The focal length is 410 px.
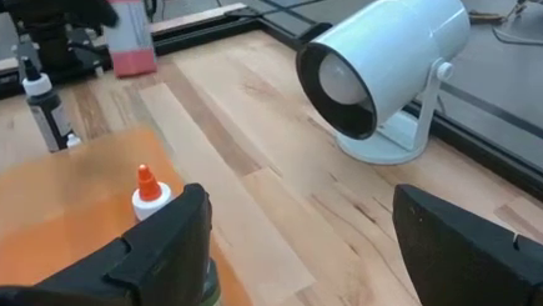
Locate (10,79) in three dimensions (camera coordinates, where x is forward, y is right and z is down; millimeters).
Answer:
(635, -419, -118)

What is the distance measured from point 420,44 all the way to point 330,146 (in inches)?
6.07

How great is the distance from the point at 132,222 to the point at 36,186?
0.098 meters

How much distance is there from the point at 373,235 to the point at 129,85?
17.76 inches

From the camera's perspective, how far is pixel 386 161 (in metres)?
0.440

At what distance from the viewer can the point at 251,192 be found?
1.380 feet

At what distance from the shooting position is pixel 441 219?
0.084 m

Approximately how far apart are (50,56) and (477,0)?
3407mm

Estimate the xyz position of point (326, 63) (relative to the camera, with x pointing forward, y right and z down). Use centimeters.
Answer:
(39.3, 5.3, -8.8)

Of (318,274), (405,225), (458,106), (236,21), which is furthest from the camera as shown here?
(458,106)

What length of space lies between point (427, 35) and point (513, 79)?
7.566 ft

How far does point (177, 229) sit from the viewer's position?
3.12 inches

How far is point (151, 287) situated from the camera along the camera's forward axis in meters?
0.066

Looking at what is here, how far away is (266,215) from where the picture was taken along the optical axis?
15.57 inches

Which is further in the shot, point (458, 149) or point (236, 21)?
point (236, 21)

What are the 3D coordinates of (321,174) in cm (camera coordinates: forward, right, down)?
(43.7, 5.3, 2.2)

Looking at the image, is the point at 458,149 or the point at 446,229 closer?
the point at 446,229

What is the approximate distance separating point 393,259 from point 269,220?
4.57 inches

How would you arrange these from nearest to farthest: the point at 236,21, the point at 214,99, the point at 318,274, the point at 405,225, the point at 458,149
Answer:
the point at 405,225
the point at 318,274
the point at 458,149
the point at 214,99
the point at 236,21

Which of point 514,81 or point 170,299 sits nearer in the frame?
point 170,299

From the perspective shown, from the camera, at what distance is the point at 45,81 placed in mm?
454

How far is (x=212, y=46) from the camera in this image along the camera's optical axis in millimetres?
732

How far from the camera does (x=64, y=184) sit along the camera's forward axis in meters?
0.403
